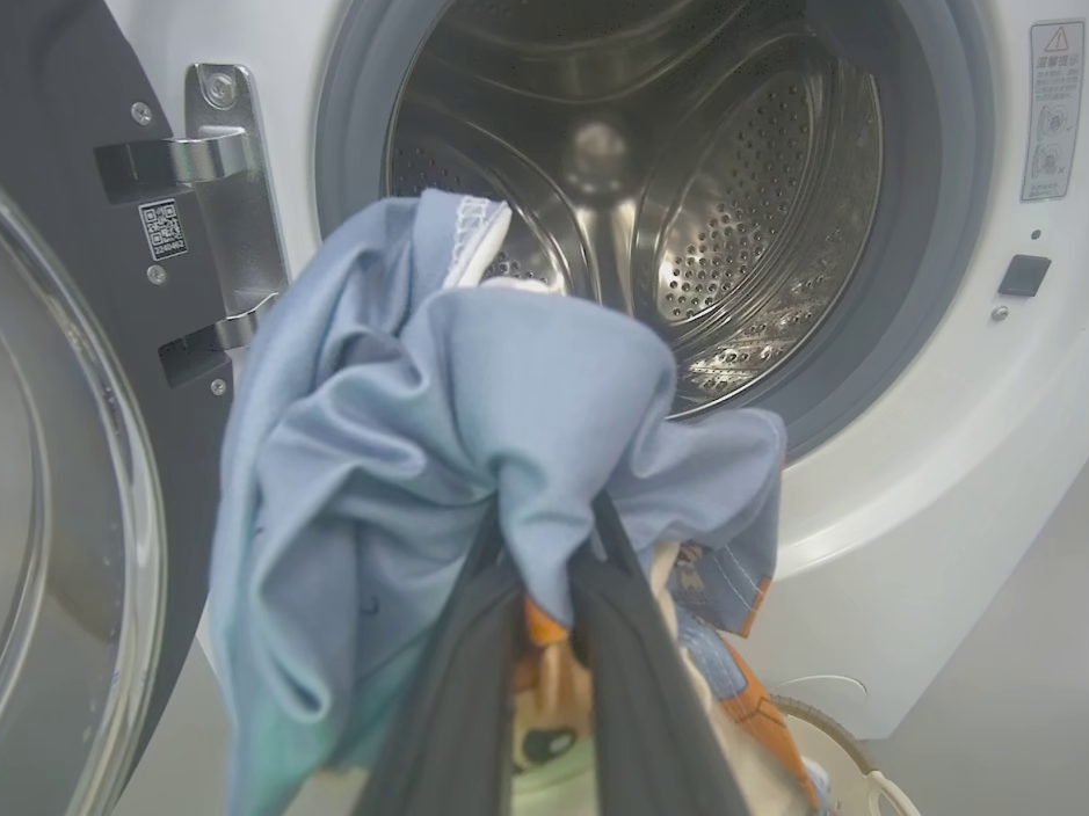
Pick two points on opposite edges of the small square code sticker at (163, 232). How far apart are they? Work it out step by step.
Physical size ≈ 2.1 cm
Opposite edges: (155, 201), (171, 257)
Apparent size = √((171 - 155)² + (257 - 201)²) = 58 px
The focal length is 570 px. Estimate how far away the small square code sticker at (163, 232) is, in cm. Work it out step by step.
Distance from the camera = focal length × physical size / apparent size = 570 × 2.1 / 58 = 20.6 cm
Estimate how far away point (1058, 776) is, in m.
0.540
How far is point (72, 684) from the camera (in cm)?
16.0
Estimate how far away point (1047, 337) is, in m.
0.317
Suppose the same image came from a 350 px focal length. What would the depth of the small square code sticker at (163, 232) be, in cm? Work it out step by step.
Distance from the camera = focal length × physical size / apparent size = 350 × 2.1 / 58 = 12.7 cm
